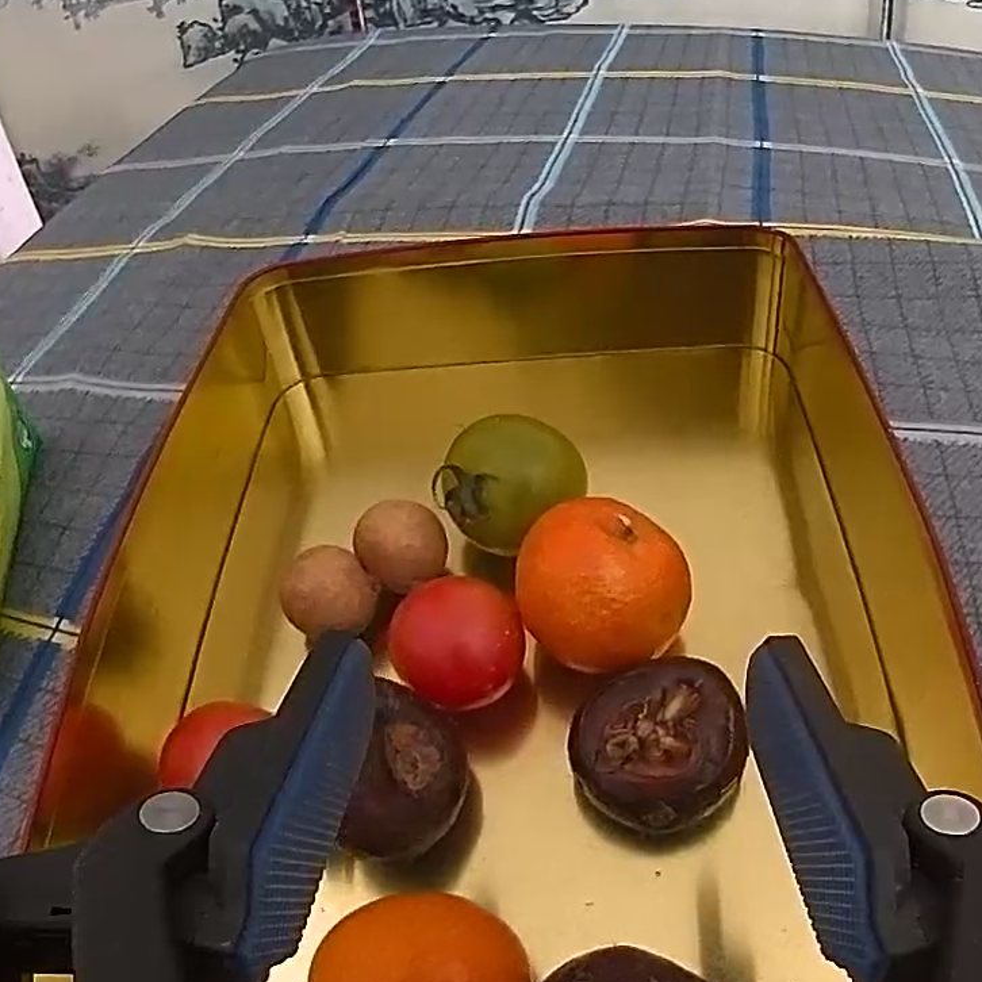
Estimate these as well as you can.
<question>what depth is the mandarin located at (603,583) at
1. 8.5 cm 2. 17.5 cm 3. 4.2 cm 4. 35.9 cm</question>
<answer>2</answer>
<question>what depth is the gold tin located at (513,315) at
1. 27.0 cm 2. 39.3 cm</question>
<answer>1</answer>
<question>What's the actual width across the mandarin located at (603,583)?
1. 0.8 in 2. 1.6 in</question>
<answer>2</answer>
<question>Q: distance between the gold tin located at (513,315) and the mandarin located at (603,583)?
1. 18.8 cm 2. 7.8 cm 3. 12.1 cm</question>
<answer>3</answer>
